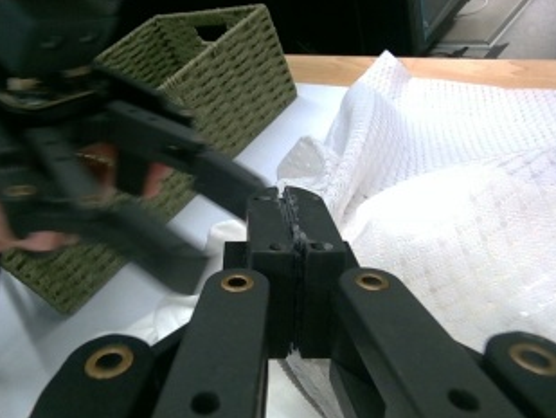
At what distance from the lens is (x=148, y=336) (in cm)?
32.5

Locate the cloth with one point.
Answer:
(508, 217)

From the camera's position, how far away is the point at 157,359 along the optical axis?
0.060m

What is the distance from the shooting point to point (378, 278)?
0.075 metres

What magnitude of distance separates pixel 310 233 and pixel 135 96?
0.484 ft

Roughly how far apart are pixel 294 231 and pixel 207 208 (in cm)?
33.6

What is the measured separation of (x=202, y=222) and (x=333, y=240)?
33.2 cm

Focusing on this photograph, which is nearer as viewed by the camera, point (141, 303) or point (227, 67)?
point (141, 303)

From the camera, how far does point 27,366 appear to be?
0.354m

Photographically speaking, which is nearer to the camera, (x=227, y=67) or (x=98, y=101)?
(x=98, y=101)

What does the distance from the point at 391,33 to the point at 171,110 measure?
4.766 feet

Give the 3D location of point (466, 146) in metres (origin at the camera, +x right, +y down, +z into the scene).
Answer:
(0.163, -0.054, 0.345)

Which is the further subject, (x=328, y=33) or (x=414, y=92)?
(x=328, y=33)

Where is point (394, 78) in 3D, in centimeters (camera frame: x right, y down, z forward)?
(13.0, -14.6, 44.3)

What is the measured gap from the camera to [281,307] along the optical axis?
8.2 centimetres

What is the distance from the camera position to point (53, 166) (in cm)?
14.0

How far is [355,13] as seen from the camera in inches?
54.79

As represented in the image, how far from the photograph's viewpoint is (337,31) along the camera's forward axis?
4.732ft
